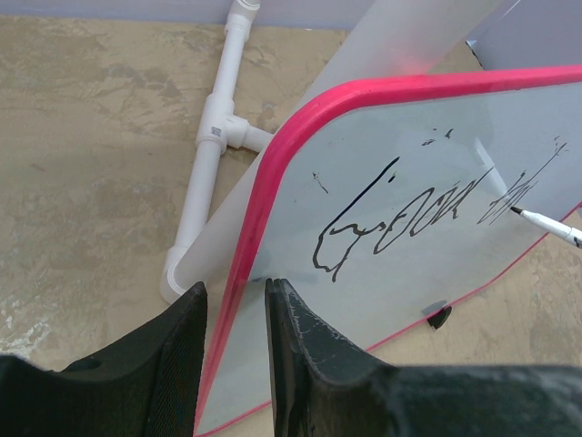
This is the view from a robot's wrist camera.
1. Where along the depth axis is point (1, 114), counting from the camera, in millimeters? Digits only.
348
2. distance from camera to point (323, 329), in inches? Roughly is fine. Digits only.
4
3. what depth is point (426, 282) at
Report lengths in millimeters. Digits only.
295
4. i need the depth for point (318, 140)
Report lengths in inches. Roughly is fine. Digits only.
4
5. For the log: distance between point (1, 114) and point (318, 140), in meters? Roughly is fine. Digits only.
0.38
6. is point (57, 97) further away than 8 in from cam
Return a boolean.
true
